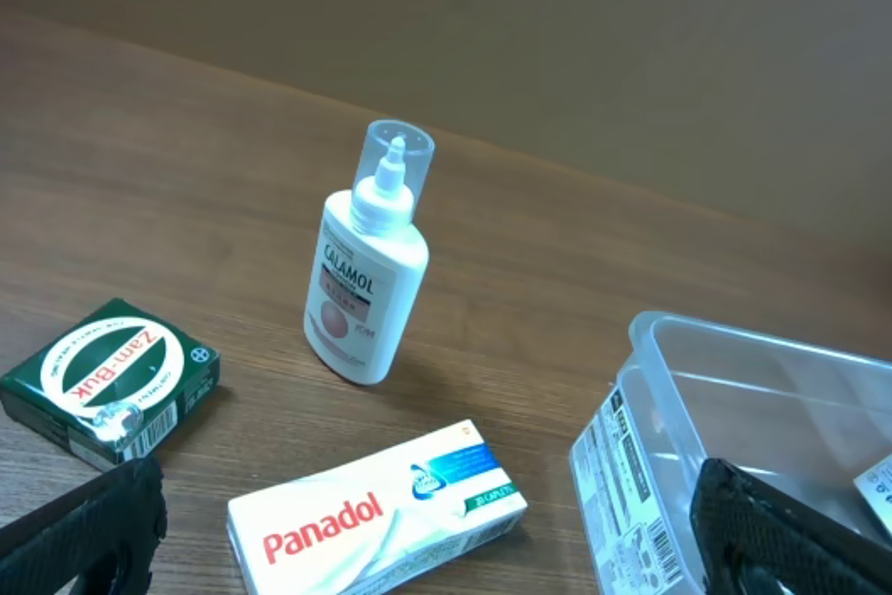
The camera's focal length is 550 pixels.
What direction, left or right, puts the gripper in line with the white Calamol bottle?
For the white Calamol bottle, it's left.
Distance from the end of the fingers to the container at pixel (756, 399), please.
The container at pixel (756, 399) is 24.3 centimeters away.
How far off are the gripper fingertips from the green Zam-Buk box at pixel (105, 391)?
19.4 centimeters.
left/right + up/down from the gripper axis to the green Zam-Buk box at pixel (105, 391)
Go 13.9 centimeters to the left and 6.7 centimeters down.
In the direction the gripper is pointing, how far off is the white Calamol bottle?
Roughly 16.0 centimeters.
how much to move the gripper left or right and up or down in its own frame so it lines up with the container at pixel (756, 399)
In the tool frame, pointing the fingers straight at the container at pixel (756, 399) calls for a shift of 16.2 centimeters to the right and 9.8 centimeters down.
